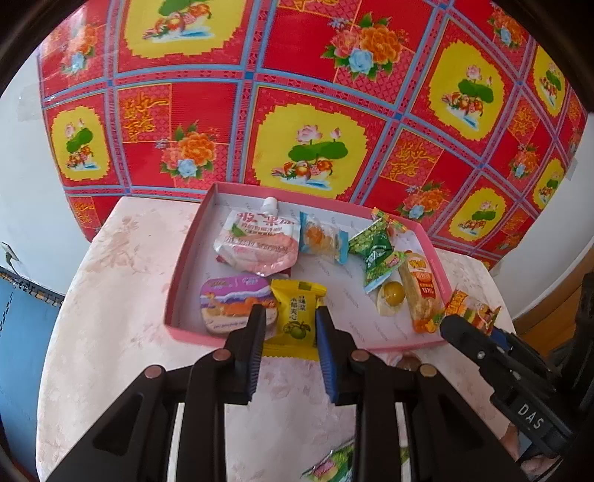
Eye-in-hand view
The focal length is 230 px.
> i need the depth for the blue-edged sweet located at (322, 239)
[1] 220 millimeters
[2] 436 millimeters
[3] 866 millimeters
[1] 220 millimeters
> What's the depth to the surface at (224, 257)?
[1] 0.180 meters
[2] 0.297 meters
[1] 0.180 meters
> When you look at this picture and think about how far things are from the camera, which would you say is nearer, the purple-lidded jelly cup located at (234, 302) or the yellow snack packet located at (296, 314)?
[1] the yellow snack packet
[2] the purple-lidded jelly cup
[1] the yellow snack packet
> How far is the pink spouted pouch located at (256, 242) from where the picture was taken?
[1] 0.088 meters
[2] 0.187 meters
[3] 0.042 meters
[2] 0.187 meters
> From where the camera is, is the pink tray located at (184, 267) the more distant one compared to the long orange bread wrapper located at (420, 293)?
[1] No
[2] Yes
[1] No
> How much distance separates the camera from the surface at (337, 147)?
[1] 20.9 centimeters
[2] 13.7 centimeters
[1] 20.9 centimeters
